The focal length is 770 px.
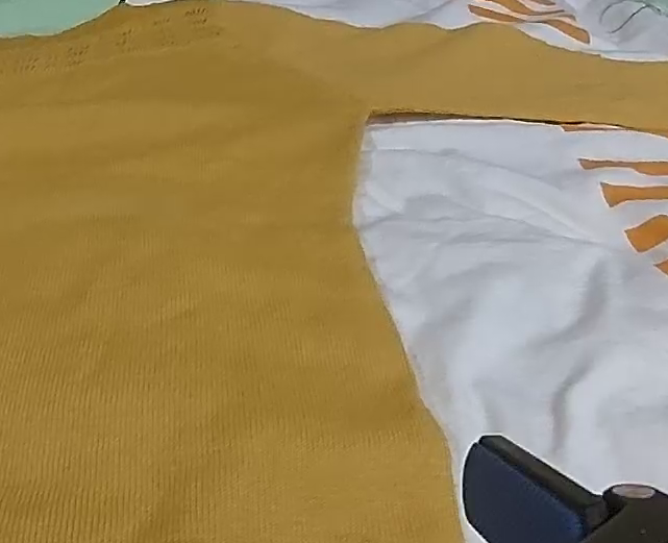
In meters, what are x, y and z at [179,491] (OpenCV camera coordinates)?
(-0.040, 0.058, 0.197)

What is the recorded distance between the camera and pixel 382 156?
0.373 meters

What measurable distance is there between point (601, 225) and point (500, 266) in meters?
0.070

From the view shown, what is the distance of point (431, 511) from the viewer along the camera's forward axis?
0.206 m

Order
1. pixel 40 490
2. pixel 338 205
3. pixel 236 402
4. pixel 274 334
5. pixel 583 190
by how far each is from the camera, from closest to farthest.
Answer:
1. pixel 40 490
2. pixel 236 402
3. pixel 274 334
4. pixel 338 205
5. pixel 583 190

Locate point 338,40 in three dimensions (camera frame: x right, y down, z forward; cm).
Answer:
(0.5, -14.5, 47.8)

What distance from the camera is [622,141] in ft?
1.370

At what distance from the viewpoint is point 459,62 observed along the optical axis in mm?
469

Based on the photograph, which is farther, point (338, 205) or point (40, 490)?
point (338, 205)

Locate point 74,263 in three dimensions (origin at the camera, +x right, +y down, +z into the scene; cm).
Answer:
(-9.4, -0.3, 27.3)

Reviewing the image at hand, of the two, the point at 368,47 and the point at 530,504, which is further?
the point at 368,47

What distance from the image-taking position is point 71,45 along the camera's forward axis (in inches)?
17.71

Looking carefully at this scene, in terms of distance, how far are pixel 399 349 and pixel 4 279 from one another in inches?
5.55

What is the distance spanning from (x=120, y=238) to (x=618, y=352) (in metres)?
0.190

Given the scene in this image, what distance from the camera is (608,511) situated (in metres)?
0.093

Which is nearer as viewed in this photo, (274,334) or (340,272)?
(274,334)

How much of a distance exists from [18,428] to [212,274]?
9.3cm

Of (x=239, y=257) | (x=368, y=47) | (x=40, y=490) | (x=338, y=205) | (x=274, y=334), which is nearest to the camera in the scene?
(x=40, y=490)

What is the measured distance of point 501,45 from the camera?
1.637ft

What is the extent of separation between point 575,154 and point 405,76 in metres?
0.111

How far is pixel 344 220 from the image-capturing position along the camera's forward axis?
1.048 ft

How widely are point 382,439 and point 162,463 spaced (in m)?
0.063

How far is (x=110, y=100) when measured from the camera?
385 millimetres
